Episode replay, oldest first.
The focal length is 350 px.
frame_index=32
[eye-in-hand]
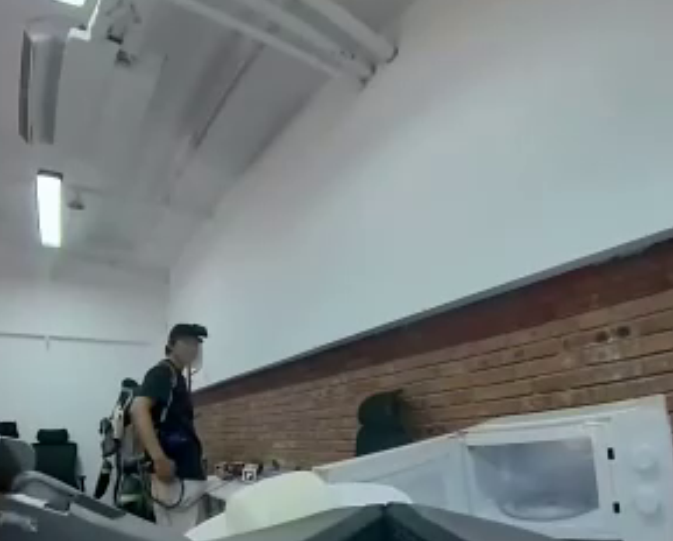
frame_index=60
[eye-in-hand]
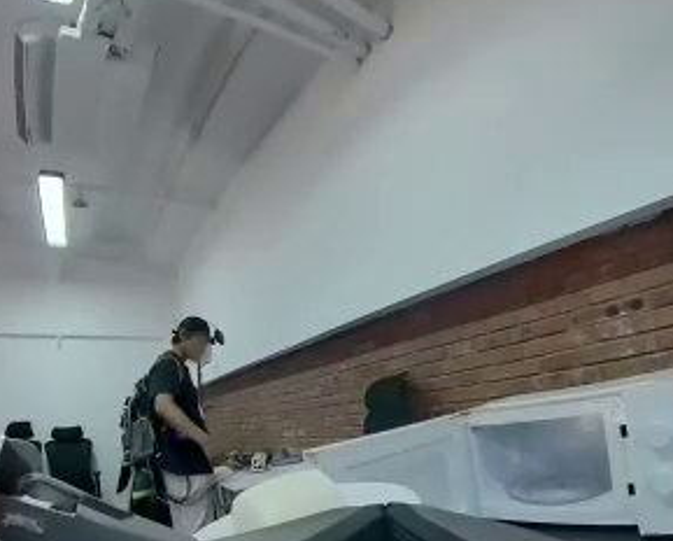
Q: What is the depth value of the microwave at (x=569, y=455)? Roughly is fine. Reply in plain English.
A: Seen from the camera, the microwave at (x=569, y=455) lies at a depth of 0.5 m.
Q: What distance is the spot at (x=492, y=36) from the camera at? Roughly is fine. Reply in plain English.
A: From where the picture was taken, the spot at (x=492, y=36) is about 1.2 m away.
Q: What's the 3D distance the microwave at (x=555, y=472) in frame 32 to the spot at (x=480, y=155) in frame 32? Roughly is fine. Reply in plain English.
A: The microwave at (x=555, y=472) in frame 32 and the spot at (x=480, y=155) in frame 32 are 1.1 m apart.
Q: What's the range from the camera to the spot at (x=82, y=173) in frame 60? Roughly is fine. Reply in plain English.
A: The camera is separated from the spot at (x=82, y=173) in frame 60 by 2.8 m.
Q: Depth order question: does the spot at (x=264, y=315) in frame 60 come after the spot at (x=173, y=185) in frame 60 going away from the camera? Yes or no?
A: No.
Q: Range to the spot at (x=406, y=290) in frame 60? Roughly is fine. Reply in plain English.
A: The camera is separated from the spot at (x=406, y=290) in frame 60 by 1.4 m.
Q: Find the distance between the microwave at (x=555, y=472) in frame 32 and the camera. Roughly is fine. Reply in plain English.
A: The microwave at (x=555, y=472) in frame 32 sits 0.6 m from the camera.
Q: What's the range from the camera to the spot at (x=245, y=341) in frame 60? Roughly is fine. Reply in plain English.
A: Looking through the camera, the spot at (x=245, y=341) in frame 60 is about 2.7 m away.
